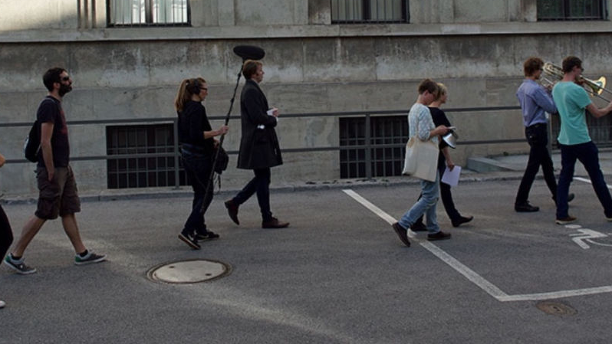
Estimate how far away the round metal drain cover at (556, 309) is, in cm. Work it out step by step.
Edge pixels: (535, 307), (575, 309)
True size: about 29.0 cm
Size in the image = sqrt((575 - 535)^2 + (309 - 307)^2) = 40 px
Focal length: about 730 px
Distance = focal length * true size / size in the image = 730 * 29.0 / 40 = 529.2 cm
